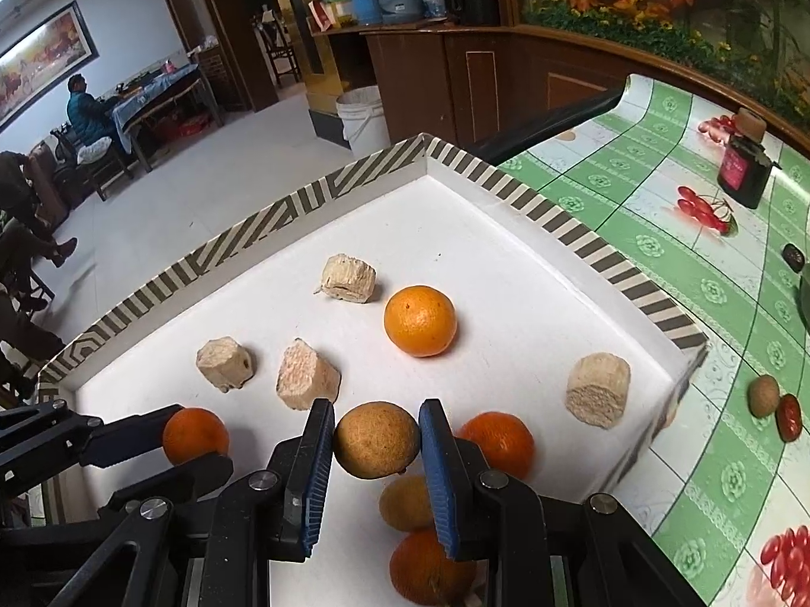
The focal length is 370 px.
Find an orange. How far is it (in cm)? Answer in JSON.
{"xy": [420, 323], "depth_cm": 15.9}
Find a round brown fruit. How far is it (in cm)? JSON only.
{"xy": [424, 575], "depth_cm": 9.9}
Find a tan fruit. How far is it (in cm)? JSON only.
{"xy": [404, 500], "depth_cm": 12.4}
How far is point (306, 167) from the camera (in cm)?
195.4
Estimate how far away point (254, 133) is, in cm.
259.8
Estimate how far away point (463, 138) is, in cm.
129.4
